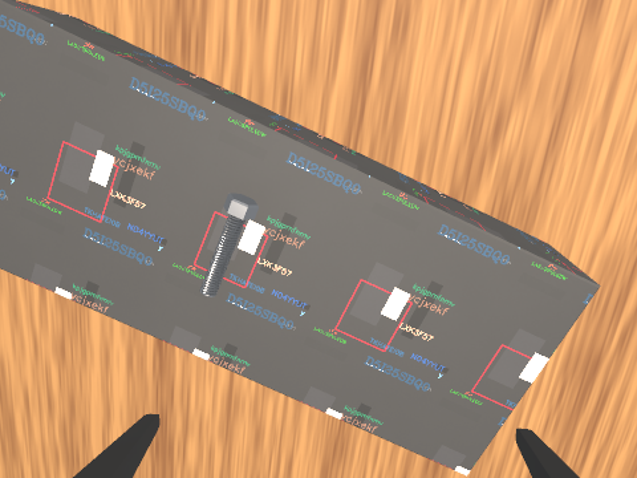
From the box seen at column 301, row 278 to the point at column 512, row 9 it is 0.13 m.
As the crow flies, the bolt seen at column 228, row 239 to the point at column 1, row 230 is 0.08 m.
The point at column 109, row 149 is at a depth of 0.16 m.
